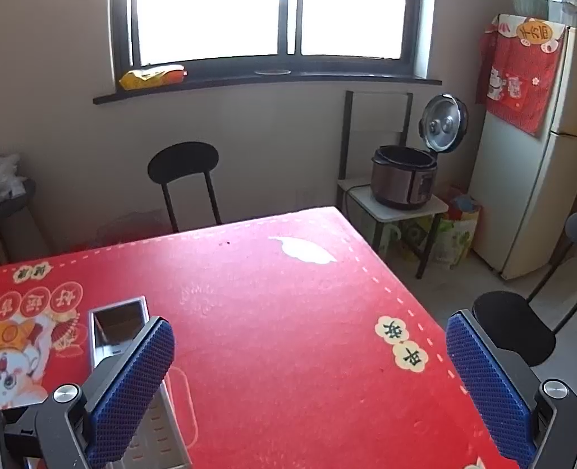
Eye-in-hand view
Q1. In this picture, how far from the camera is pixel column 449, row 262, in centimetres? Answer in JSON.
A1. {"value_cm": 172.7}

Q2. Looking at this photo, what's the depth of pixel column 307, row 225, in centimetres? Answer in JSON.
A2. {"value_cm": 74.4}

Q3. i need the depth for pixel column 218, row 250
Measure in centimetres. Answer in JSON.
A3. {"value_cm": 67.0}

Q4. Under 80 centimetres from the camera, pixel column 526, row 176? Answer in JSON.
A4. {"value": false}

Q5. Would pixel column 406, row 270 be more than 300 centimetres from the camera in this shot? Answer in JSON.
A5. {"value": false}

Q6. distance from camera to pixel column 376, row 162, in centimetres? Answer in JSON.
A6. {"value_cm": 135.5}

